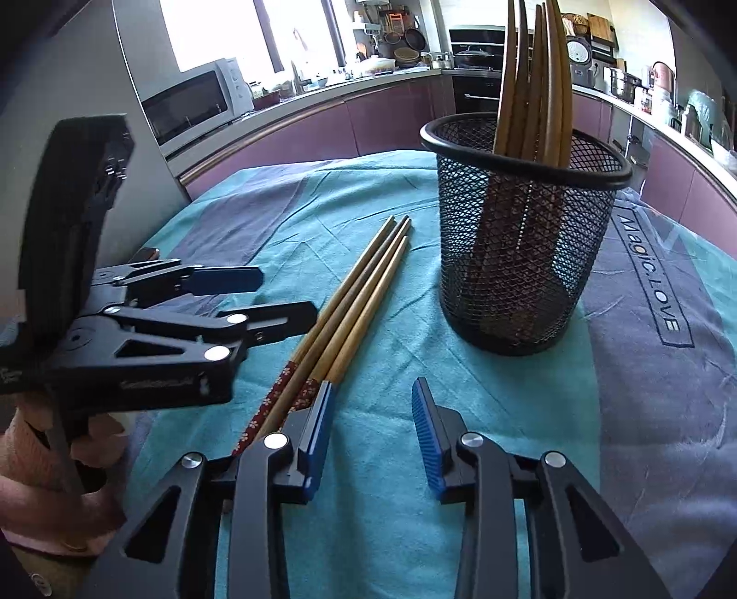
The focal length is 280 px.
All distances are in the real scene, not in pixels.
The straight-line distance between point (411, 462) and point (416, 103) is 1911 mm.
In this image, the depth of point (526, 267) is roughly 93 mm.
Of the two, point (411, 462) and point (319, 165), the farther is point (319, 165).
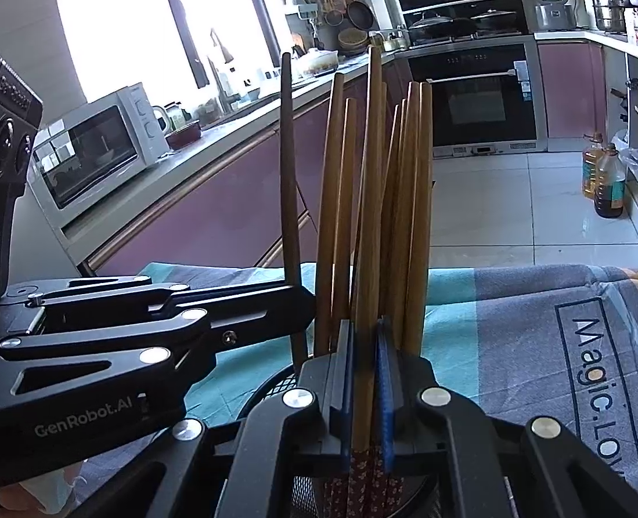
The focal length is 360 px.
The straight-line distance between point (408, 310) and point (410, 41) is 2554 mm.
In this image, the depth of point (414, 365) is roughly 94 mm.
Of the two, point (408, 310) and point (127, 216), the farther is point (127, 216).
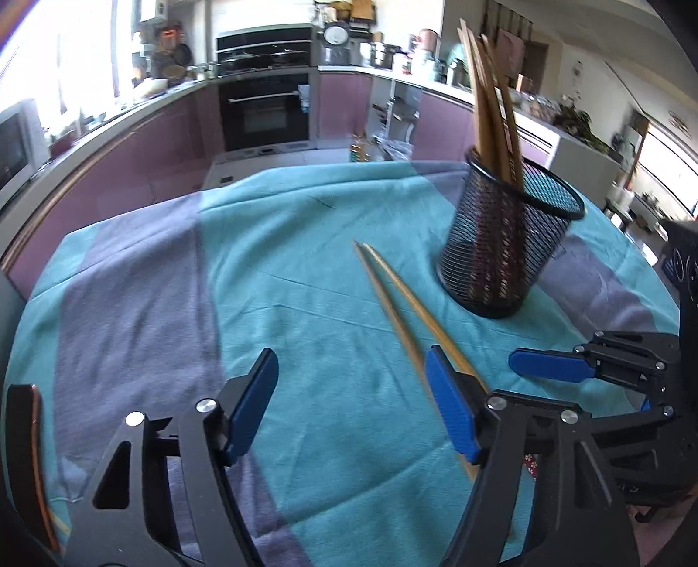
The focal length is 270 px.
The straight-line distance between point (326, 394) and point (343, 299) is 66 mm.
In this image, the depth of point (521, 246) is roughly 132 mm.
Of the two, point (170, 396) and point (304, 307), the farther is point (304, 307).
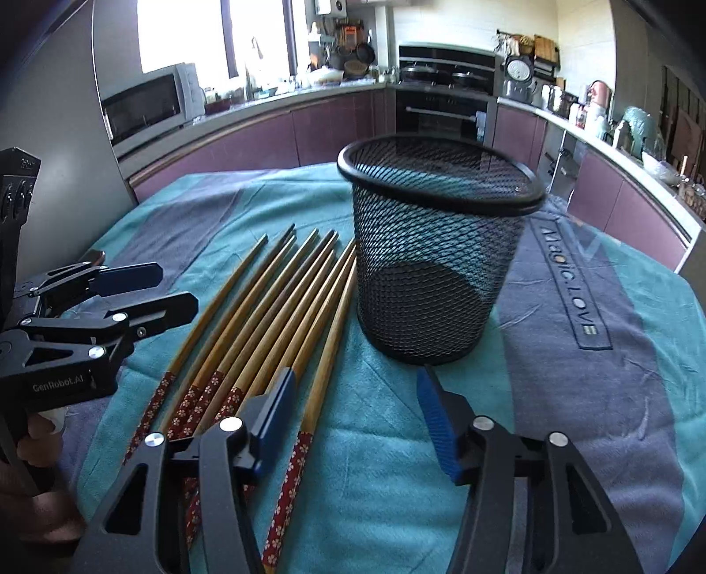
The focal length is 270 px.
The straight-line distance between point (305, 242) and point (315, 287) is 52 mm.
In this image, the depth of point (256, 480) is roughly 62 mm.
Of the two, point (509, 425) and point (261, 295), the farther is point (261, 295).
